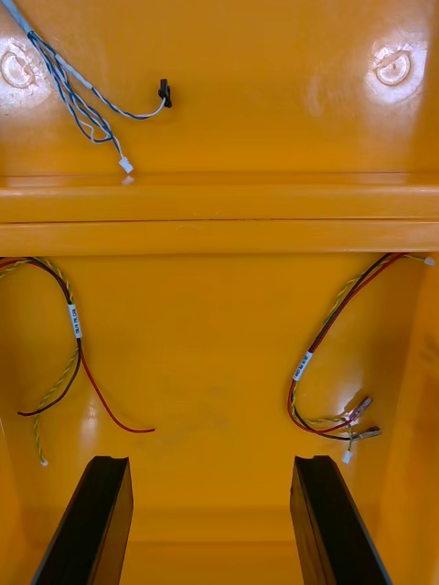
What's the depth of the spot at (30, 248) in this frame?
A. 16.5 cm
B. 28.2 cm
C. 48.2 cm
A. 16.5 cm
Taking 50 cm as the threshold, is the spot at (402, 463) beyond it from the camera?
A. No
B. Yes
A. No
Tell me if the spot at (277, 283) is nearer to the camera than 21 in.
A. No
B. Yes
B. Yes
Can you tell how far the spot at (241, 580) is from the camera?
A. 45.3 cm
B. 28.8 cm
B. 28.8 cm
